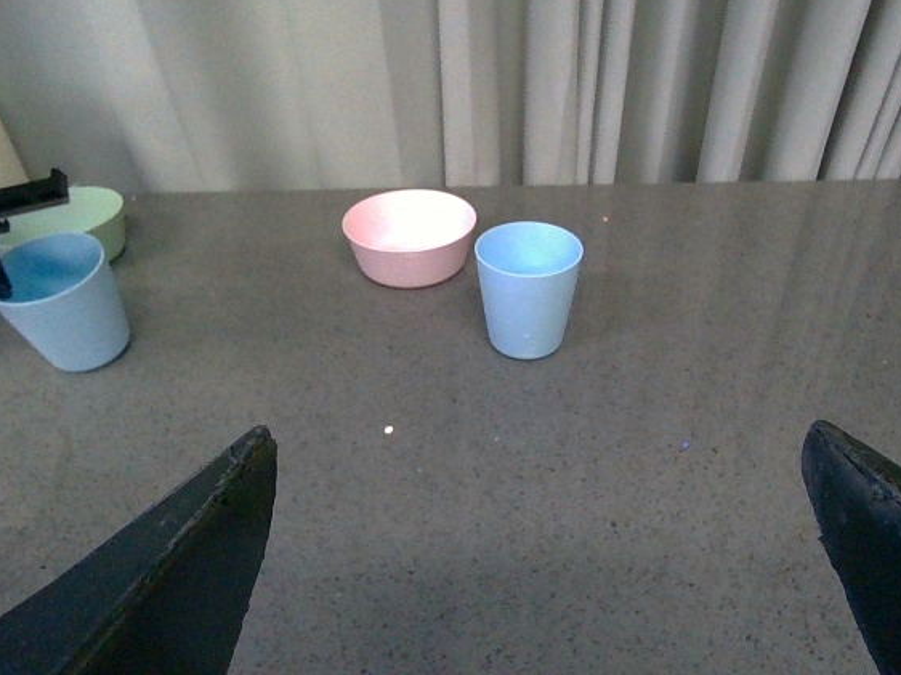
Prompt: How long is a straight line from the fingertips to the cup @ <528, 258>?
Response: 396 millimetres

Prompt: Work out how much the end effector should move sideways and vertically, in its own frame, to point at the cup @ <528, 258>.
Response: 24 millimetres right and 151 millimetres down

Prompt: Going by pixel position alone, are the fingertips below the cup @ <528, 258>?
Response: yes

